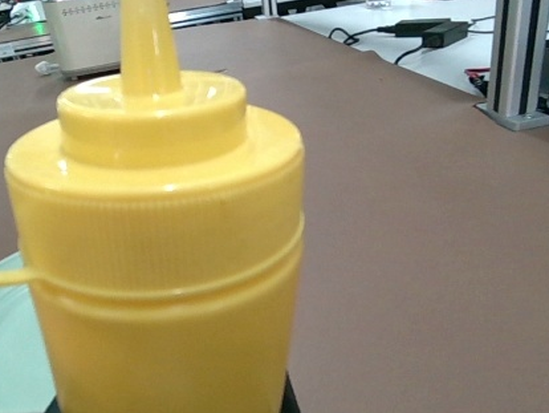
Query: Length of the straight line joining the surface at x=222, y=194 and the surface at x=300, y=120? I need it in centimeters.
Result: 63.3
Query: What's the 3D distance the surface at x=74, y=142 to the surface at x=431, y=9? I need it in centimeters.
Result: 148.4
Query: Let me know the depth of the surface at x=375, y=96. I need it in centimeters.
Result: 76.1
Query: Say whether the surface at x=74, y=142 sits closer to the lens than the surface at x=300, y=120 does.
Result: Yes
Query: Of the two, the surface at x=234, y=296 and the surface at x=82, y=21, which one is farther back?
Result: surface at x=82, y=21
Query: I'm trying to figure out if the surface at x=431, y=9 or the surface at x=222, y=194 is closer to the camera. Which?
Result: surface at x=222, y=194
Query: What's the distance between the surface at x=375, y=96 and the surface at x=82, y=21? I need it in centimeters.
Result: 68.6
